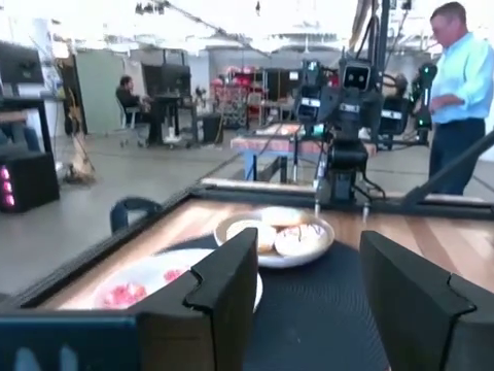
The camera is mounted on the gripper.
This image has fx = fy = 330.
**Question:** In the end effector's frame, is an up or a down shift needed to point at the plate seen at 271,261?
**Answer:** down

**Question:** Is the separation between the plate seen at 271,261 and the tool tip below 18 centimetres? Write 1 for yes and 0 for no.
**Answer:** 0

